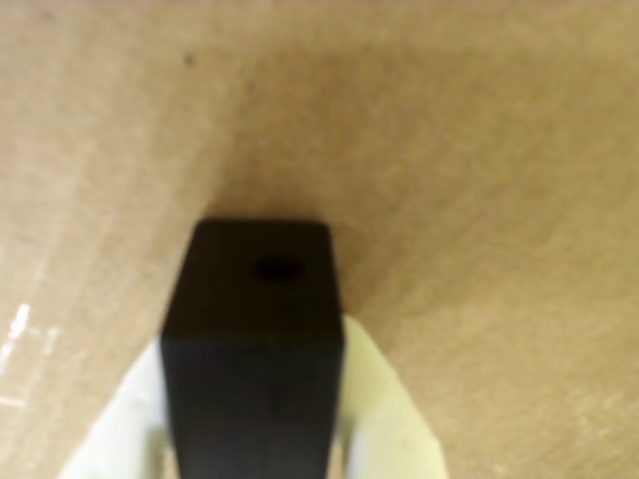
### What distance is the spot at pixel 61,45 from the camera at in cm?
9.2

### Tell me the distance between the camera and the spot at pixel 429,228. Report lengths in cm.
10.8

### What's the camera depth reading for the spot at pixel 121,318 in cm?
11.4

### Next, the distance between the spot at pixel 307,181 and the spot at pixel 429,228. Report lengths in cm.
1.7

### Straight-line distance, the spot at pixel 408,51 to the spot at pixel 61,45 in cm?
3.7

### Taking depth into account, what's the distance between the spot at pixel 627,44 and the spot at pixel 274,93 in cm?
4.0

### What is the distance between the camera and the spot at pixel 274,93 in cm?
9.6

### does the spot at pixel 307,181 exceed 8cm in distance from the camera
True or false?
true

